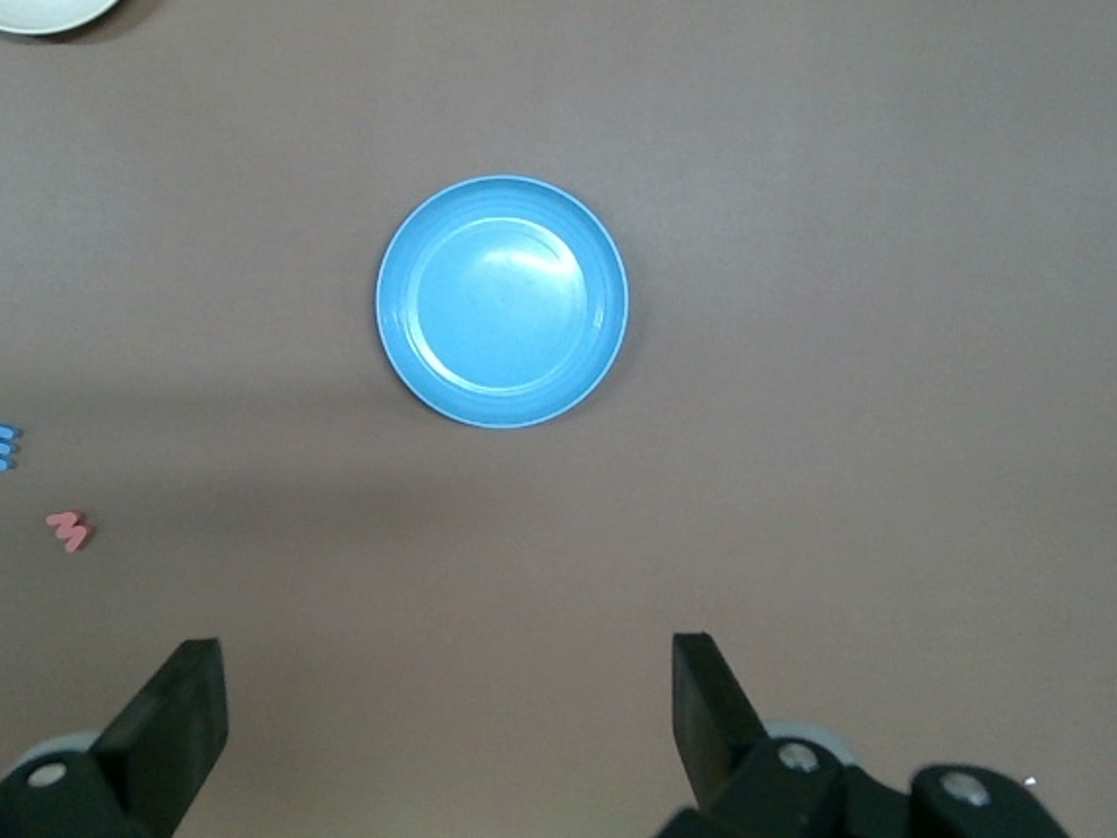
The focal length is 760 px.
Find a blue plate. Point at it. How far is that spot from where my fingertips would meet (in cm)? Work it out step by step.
Where the fingertips would meet: at (450, 646), depth ≈ 16.4 cm
Blue plate: at (503, 283), depth ≈ 61.1 cm
Ahead = object depth − fingertip depth = 61.1 − 16.4 = 44.7 cm
Right of the fingertips ≈ 1.3 cm
Down from the fingertips ≈ -12.9 cm
Distance = √(ahead² + right² + down²) = √(44.7² + 1.3² + (-12.9)²) = 46.5 cm
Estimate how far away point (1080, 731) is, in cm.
66.2
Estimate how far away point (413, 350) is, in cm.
61.0
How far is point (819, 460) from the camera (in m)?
0.633
